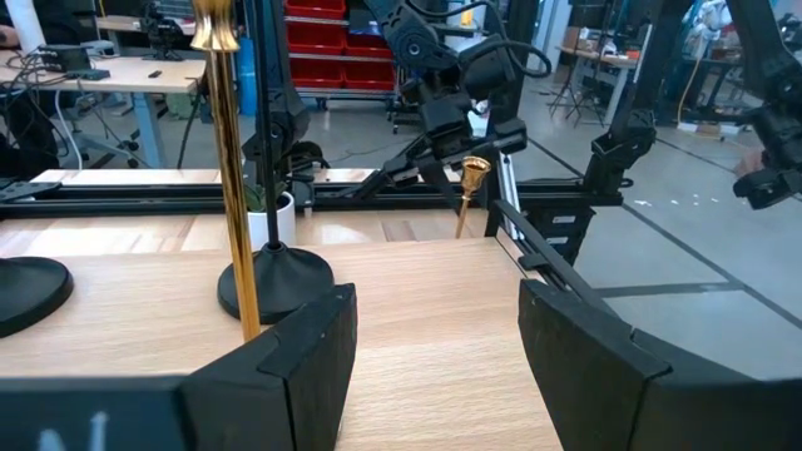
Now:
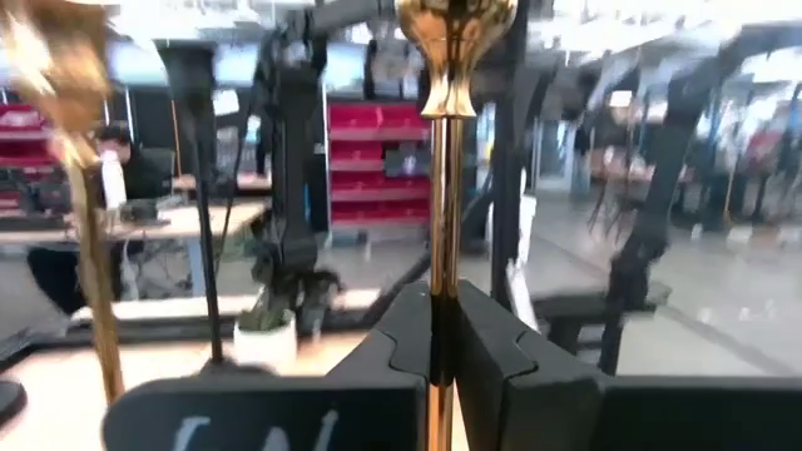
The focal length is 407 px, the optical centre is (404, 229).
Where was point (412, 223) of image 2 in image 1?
[378, 91]
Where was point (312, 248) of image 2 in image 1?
[303, 122]
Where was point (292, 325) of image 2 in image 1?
[292, 204]
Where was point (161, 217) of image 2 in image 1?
[94, 66]
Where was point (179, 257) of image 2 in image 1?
[118, 114]
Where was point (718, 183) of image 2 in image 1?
[682, 72]
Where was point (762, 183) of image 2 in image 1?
[721, 76]
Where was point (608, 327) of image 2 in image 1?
[577, 219]
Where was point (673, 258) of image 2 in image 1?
hidden
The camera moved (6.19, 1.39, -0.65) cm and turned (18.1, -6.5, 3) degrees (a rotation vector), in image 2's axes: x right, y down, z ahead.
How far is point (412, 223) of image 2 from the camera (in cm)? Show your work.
Match in image 1: (378, 91)
Lens distortion: small
With the camera's turn undone = (378, 91) rotated by (-18.1, 6.5, -3) degrees = (421, 225)
Shift in x = 421 - 412 = 9 px, too small to triangulate
Estimated depth ~ 421.2 cm
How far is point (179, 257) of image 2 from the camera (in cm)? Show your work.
Match in image 1: (118, 114)
Lens distortion: small
With the camera's turn undone = (118, 114) rotated by (-18.1, 6.5, -3) degrees = (188, 261)
Shift in x = 188 - 179 = 9 px, too small to triangulate
Estimated depth ~ 256.9 cm
